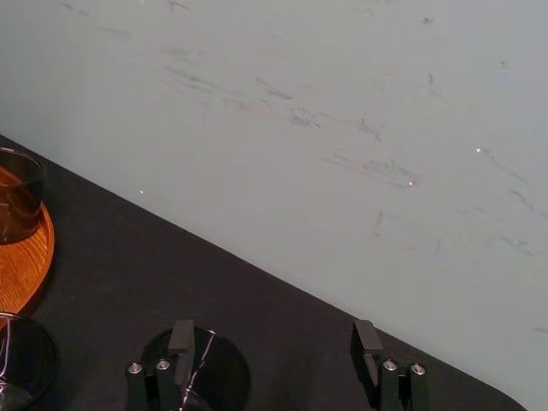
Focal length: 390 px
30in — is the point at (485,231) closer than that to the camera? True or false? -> True.
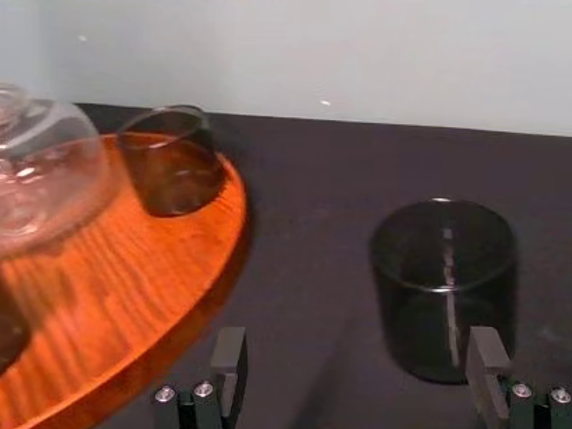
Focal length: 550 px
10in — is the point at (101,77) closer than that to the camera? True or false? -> False.
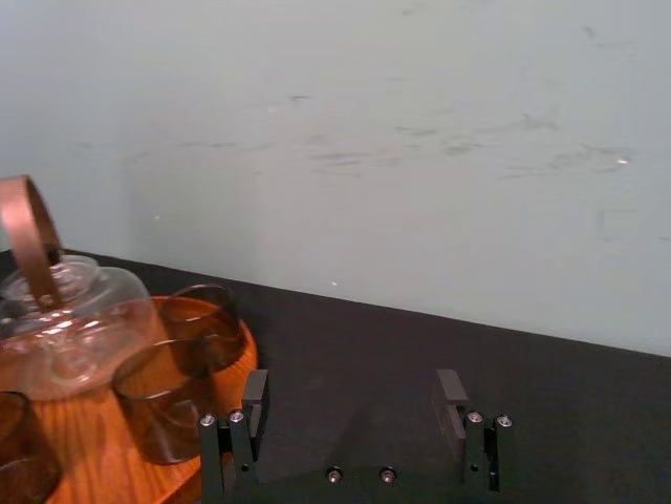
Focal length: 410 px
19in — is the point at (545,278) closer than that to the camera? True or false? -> True.
